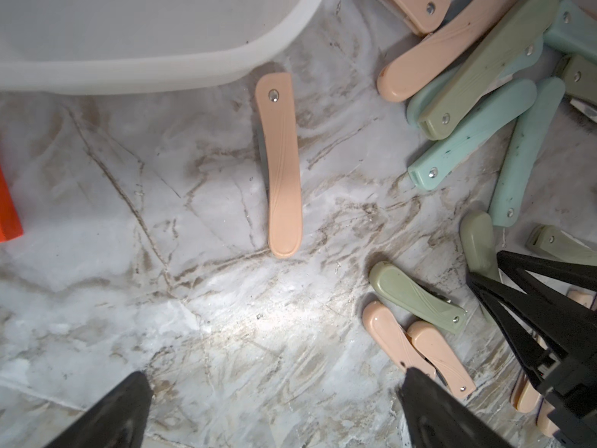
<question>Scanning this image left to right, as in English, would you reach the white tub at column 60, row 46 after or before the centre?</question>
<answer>Before</answer>
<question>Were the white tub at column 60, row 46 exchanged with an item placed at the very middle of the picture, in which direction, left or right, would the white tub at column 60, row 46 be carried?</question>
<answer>Right</answer>
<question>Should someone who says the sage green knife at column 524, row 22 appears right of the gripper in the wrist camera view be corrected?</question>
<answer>No</answer>
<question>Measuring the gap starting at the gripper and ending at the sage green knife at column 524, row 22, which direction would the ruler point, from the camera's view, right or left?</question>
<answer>Right</answer>
